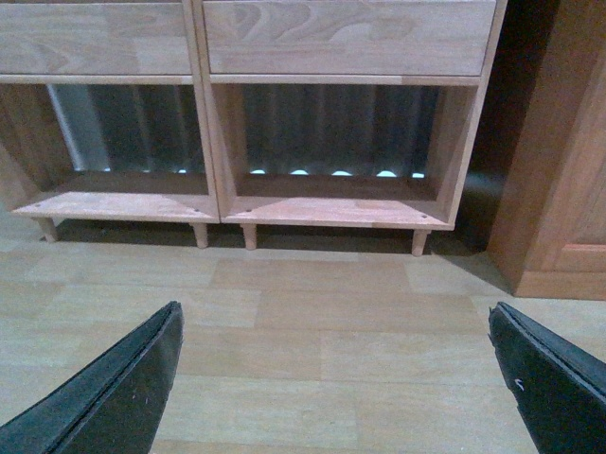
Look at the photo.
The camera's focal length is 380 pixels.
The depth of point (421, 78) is 79 cm.
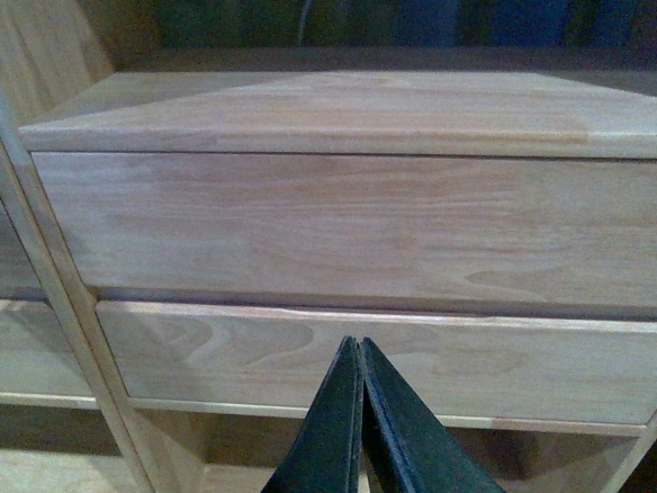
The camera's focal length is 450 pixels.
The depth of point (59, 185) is 35 cm.
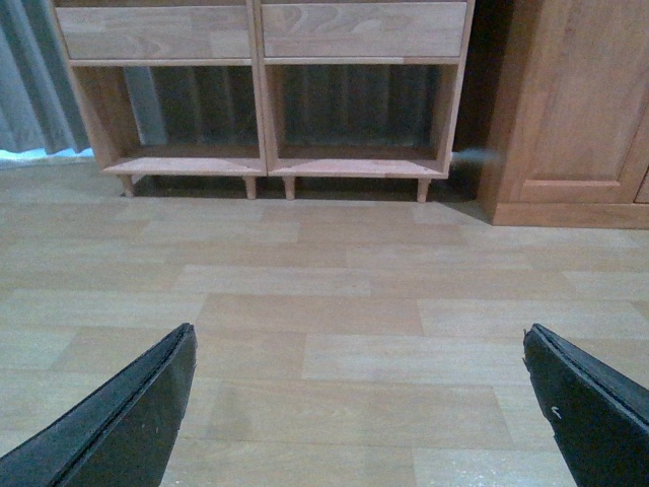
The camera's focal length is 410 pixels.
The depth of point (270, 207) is 133 cm.
